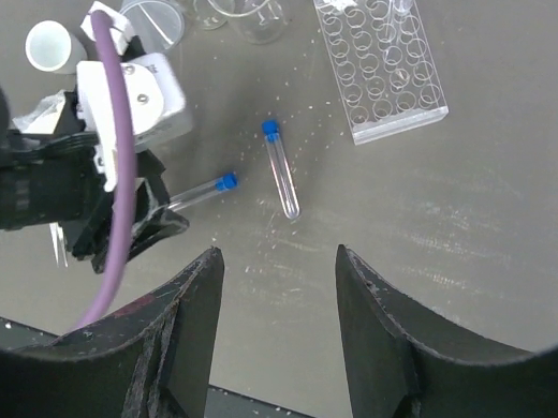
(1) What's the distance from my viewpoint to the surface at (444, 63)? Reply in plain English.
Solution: The depth of the surface at (444, 63) is 13.7 inches.
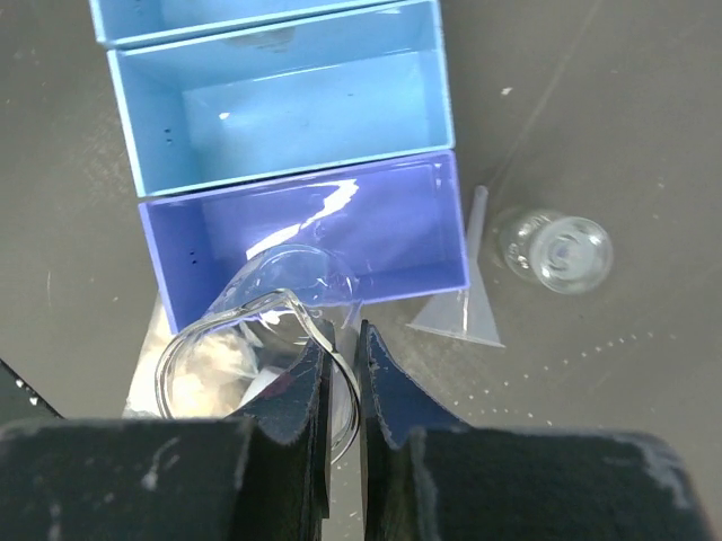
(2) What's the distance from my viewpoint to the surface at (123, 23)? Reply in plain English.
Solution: The depth of the surface at (123, 23) is 9.2 inches.
